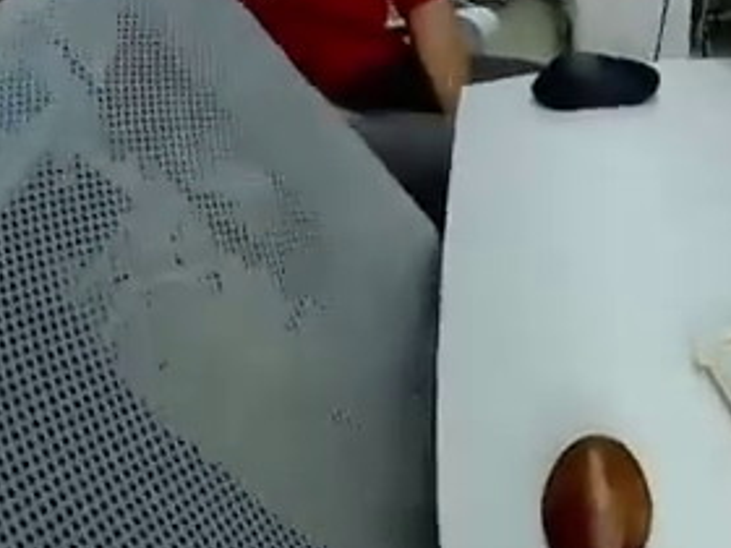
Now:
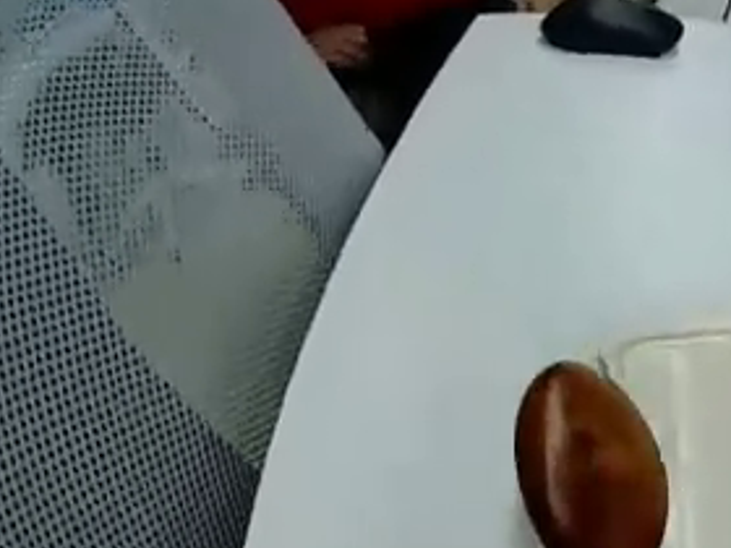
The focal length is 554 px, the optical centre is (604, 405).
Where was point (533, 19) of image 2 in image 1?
[520, 85]
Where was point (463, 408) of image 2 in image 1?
[602, 433]
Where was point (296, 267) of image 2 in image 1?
[392, 345]
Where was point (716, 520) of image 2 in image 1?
out of view
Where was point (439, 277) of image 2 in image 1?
[536, 331]
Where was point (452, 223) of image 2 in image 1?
[527, 282]
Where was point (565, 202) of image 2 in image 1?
[618, 248]
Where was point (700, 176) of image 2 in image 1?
[720, 205]
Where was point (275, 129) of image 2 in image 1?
[344, 219]
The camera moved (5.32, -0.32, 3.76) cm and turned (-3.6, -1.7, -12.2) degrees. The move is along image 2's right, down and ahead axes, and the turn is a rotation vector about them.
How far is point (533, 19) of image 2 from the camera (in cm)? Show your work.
In image 1: (520, 85)
Lens distortion: too large to triangulate
Depth by eye ≈ 36.7 cm
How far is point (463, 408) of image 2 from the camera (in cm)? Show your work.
In image 1: (602, 433)
Lens distortion: small
With the camera's turn undone = (602, 433) rotated by (3.6, 1.7, 12.2) degrees = (616, 399)
Disparity in x = 616 - 463 = 153 px
Pixels from centre = 616 - 604 = 12 px
Depth = (focal length * move right - pixels from centre * move ahead) / disparity = (554 * 5.32 - 12 * 3.76) / 153 = (2947.28 - 45.12) / 153 = 2902.16 / 153 = 19.0 cm
